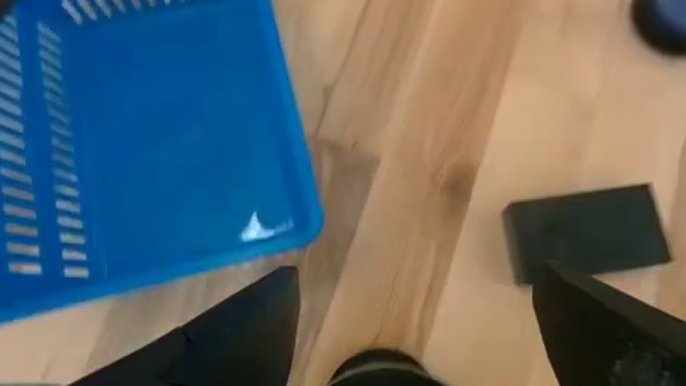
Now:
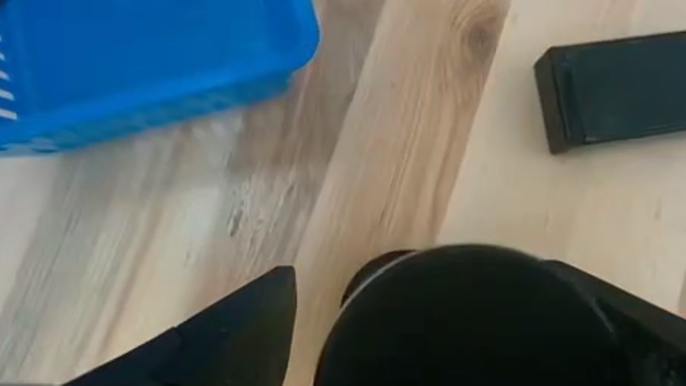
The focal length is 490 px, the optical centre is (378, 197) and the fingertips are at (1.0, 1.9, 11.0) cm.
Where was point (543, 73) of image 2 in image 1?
[508, 221]
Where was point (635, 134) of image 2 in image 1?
[585, 271]
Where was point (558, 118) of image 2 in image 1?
[520, 259]
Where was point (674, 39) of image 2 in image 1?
[612, 195]
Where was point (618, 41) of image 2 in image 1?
[567, 196]
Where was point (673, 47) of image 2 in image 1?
[612, 201]
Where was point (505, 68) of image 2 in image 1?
[477, 215]
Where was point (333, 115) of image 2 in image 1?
[338, 252]
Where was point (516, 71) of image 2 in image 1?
[486, 218]
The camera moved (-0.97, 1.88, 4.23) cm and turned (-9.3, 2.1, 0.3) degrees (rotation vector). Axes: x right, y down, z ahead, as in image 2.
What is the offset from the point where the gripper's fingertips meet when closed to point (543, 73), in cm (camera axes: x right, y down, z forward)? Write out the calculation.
In image 1: (508, 221)
Lens distortion: small
Without the rotation = (508, 221) rotated by (9.3, -2.1, -0.3) degrees = (489, 141)
Shift in y = 141 - 73 = 68 px
Pixels from centre = 141 - 197 = -56 px
Depth = (focal length × move down - pixels from centre × move ahead) / shift = (490 × 1.88 - (-56) × 4.23) / 68 = (921.2 - (-236.88)) / 68 = 1158.08 / 68 = 17.0 cm
Right of the camera = (x - centre x) × depth / focal length = (543 - 378) × 17.0 / 490 = 5.7 cm
Down from the camera = (y - centre y) × depth / focal length = (73 - 197) × 17.0 / 490 = -4.3 cm
Offset = (right, down, depth) - fingertips = (5.7, -4.3, 17.0) - (1.0, 1.9, 11.0) = (4.7, -6.2, 6.0) cm
Is that point where the fingertips would close? no
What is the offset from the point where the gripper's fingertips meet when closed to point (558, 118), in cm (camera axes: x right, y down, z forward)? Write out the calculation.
In image 1: (520, 259)
Lens distortion: small
Without the rotation = (520, 259) rotated by (9.3, -2.1, -0.3) degrees = (500, 178)
Shift in y = 178 - 118 = 60 px
Pixels from centre = 178 - 197 = -19 px
Depth = (focal length × move down - pixels from centre × move ahead) / shift = (490 × 1.88 - (-19) × 4.23) / 60 = (921.2 - (-80.37)) / 60 = 1001.57 / 60 = 16.7 cm
Right of the camera = (x - centre x) × depth / focal length = (558 - 378) × 16.7 / 490 = 6.1 cm
Down from the camera = (y - centre y) × depth / focal length = (118 - 197) × 16.7 / 490 = -2.7 cm
Offset = (right, down, depth) - fingertips = (6.1, -2.7, 16.7) - (1.0, 1.9, 11.0) = (5.1, -4.6, 5.7) cm
Is that point where the fingertips would close? no
